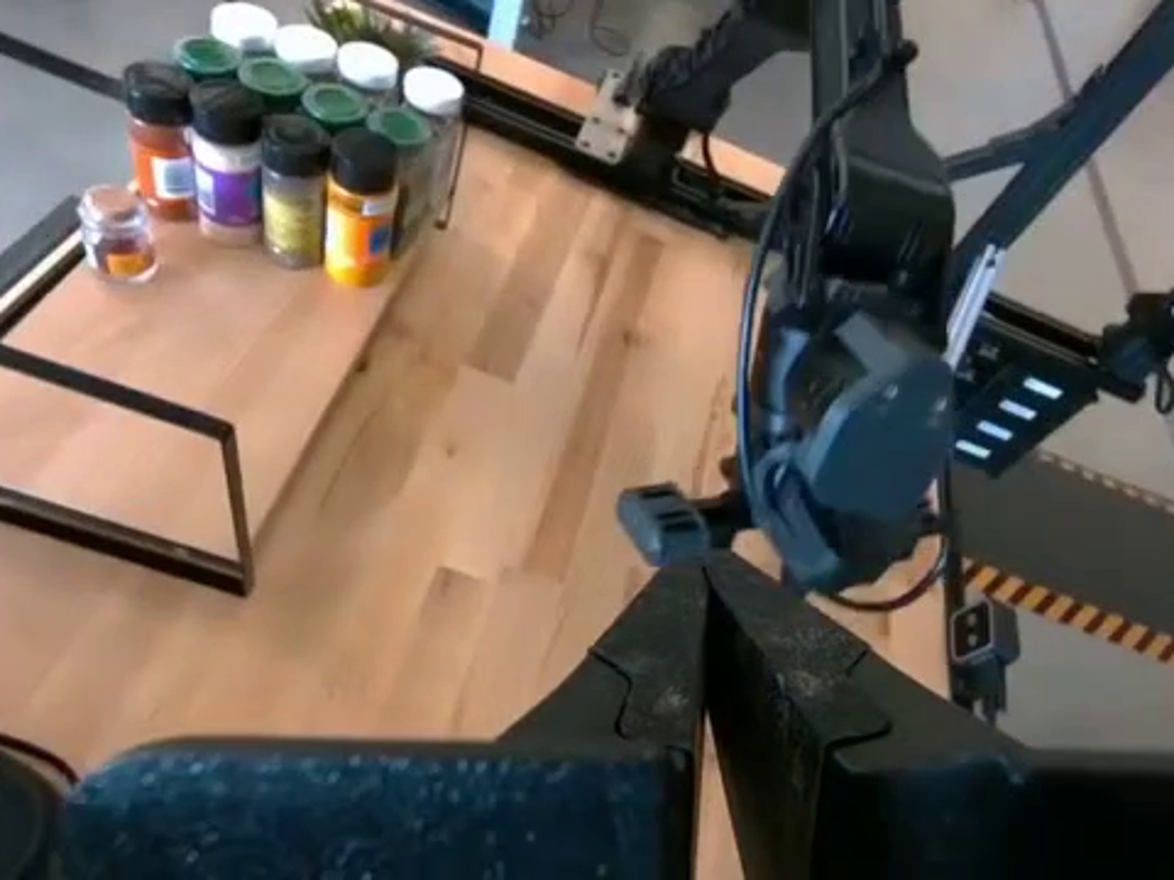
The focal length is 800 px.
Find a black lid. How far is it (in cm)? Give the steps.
Position in the image: (155, 81)
Edge pixels: (154, 124), (158, 61)
Apparent span = √((158 − 154)² + (124 − 61)²) = 63 px
Physical span ≈ 4.3 cm
Distance = focal length × physical span ÷ apparent span = 800 × 4.3 ÷ 63 = 54.6 cm
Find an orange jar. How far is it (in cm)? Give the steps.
Position in the image: (360, 187)
Edge pixels: (357, 285), (366, 131)
Apparent span = √((366 − 357)² + (285 − 131)²) = 154 px
Physical span ≈ 11.3 cm
Distance = focal length × physical span ÷ apparent span = 800 × 11.3 ÷ 154 = 58.7 cm
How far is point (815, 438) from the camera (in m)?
0.34
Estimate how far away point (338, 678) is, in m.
0.48
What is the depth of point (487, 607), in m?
0.54
